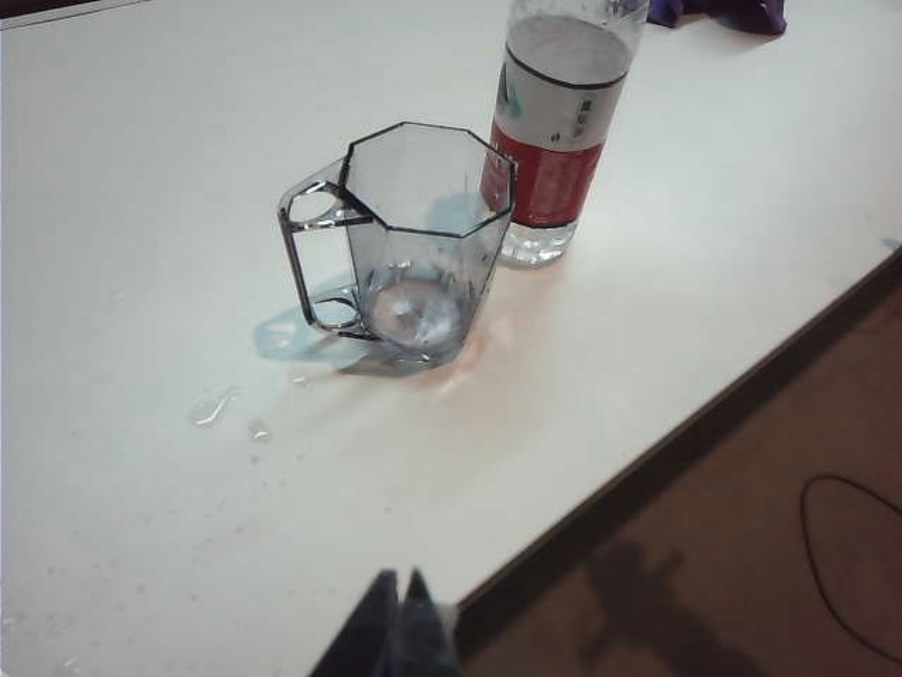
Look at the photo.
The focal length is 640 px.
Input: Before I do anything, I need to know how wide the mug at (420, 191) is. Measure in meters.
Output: 0.101
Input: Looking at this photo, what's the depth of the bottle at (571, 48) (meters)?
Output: 0.298
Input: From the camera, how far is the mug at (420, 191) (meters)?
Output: 0.331
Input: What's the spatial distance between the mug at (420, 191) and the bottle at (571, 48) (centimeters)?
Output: 9.8
